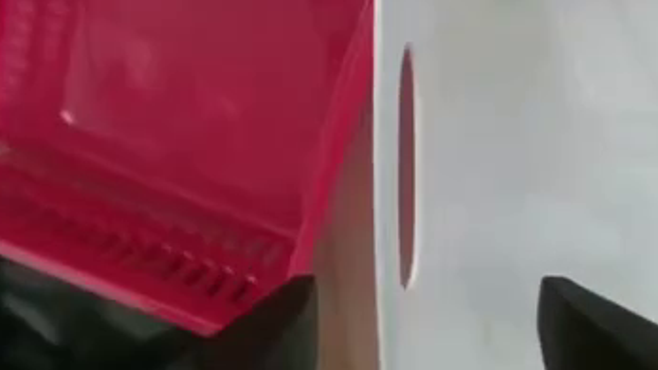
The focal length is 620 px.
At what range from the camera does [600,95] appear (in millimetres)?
189

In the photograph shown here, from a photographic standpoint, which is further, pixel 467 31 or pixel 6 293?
pixel 6 293

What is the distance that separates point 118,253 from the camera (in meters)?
0.189

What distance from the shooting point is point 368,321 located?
0.727 ft

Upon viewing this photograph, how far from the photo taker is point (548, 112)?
0.193m

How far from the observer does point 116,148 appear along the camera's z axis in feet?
0.759

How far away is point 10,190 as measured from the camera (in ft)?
0.690

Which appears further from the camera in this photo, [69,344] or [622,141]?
[69,344]

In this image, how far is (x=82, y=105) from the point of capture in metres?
0.231

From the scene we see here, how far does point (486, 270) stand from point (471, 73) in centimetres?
6.7

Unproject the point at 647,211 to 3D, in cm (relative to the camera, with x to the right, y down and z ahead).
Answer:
(10.3, 0.9, 19.2)

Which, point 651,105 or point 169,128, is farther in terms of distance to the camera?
point 169,128

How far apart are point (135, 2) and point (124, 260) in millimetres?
91

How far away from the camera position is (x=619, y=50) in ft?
0.607

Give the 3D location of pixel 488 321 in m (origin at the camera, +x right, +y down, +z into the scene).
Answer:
(0.055, 0.047, 0.209)

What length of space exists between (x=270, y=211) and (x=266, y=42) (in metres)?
0.058

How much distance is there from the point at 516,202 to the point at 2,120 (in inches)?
7.50
